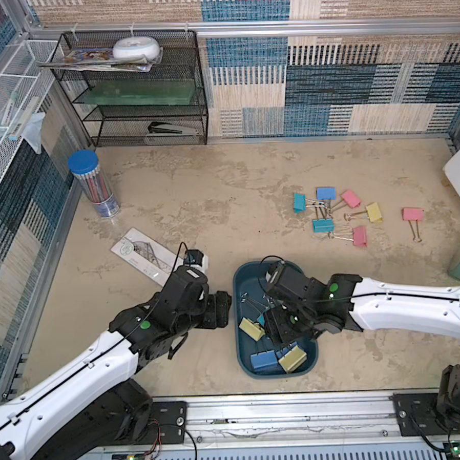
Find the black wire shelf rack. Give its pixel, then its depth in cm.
(133, 86), 108.5 cm
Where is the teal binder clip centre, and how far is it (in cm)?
(318, 226), 101.9 cm
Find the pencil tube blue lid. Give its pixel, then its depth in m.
(83, 164), 0.907 m
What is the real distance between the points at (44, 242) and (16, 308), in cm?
18.6
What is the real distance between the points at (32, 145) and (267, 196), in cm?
58.3
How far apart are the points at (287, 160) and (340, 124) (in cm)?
21.6
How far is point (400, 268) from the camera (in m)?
0.952
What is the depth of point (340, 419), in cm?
76.3
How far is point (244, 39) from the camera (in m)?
1.005
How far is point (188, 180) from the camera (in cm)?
114.6
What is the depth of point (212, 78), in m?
1.095
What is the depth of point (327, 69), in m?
1.088
